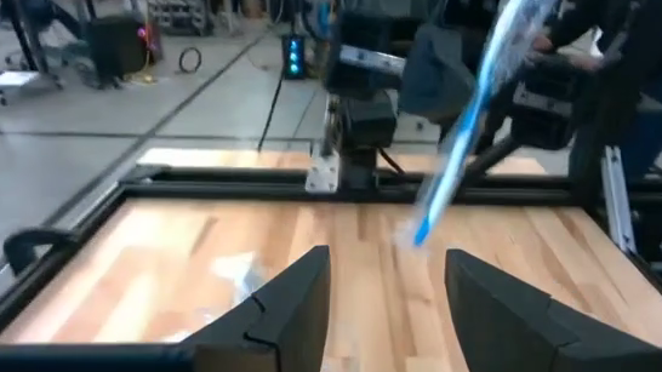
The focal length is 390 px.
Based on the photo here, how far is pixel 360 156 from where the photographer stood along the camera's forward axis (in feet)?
1.91

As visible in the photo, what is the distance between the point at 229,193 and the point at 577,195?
0.55 metres

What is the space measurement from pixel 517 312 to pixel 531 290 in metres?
0.01

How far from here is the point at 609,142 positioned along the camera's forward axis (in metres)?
0.55

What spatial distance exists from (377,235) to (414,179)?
5.53 inches

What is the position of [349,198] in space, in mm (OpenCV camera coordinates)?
(31, 19, 622)

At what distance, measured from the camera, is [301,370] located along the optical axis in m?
0.07

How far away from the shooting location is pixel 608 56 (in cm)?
49.6

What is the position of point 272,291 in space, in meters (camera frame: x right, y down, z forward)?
(-0.011, 0.021, 0.078)

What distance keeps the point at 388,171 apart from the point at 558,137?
36.2 cm

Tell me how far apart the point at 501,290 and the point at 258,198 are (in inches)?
22.63

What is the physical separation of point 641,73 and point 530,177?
213 millimetres

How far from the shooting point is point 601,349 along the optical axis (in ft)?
0.17

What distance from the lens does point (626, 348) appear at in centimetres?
5.3

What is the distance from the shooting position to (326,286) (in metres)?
0.10

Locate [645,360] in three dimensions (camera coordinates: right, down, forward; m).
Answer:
(0.034, 0.019, 0.040)

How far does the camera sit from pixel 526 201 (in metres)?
0.61

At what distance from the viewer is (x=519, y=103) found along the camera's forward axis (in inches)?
11.07
